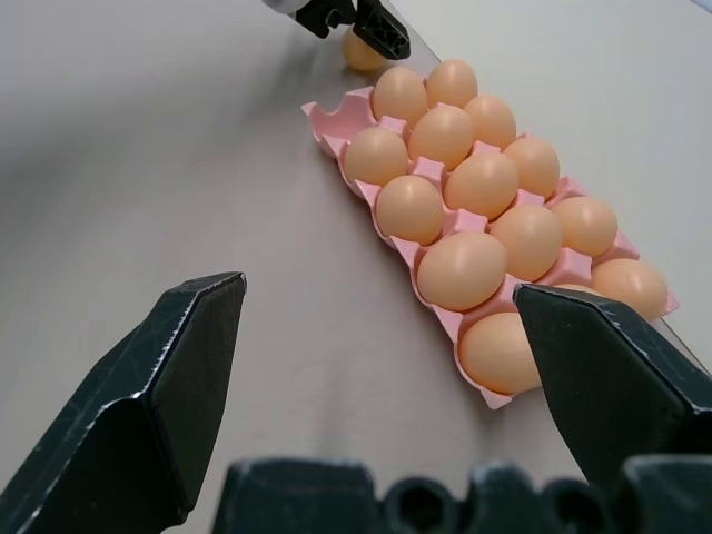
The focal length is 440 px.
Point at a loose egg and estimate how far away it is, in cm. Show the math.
Location: (363, 51)
Endpoints: (343, 42), (375, 70)
Size in pixels = √((375 − 343)² + (70 − 42)²) = 43 px
True size ≈ 3.6 cm
Distance from the camera = focal length × true size / size in pixels = 440 × 3.6 / 43 = 36.8 cm
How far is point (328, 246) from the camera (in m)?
0.279
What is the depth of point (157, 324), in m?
0.067
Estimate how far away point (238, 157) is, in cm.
31.1
